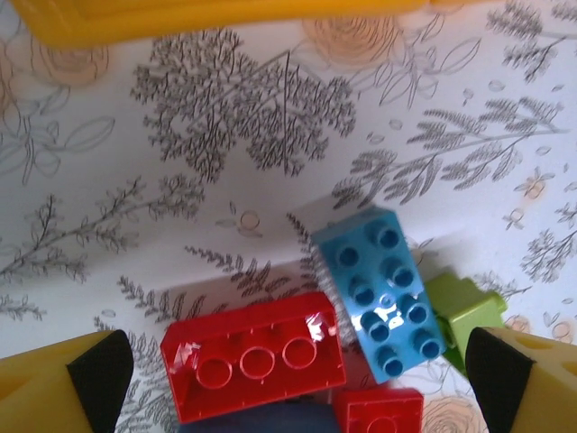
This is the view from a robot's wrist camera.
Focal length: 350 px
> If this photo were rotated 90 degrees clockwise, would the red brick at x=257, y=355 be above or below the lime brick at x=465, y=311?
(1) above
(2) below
(1) above
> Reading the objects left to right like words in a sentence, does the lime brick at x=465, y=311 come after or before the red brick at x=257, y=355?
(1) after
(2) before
(1) after
